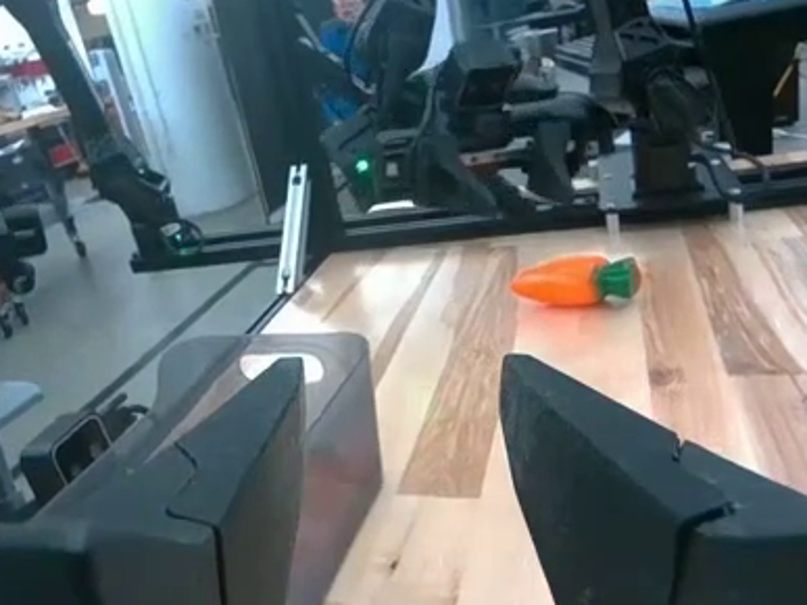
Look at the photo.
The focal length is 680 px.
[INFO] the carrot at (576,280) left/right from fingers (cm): 16.6 to the right
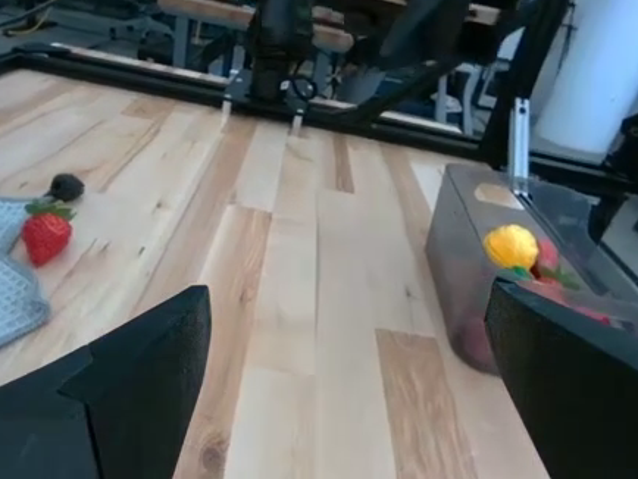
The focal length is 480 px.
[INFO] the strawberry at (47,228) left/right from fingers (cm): 19.4 to the left
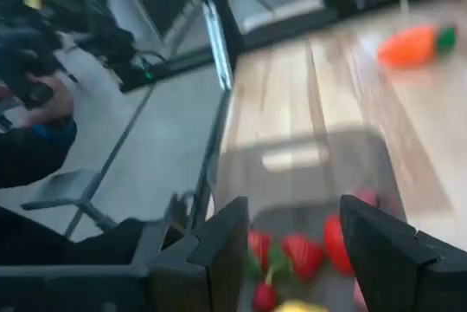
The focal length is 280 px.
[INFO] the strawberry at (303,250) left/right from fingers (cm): 1.6 to the right
